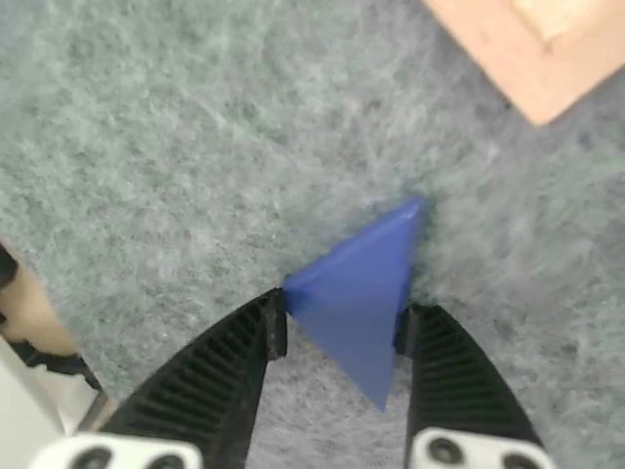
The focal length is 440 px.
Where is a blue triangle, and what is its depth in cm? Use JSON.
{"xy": [346, 298], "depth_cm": 11.2}
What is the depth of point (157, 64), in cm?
10.0
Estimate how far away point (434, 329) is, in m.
0.11
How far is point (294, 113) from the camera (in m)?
0.10
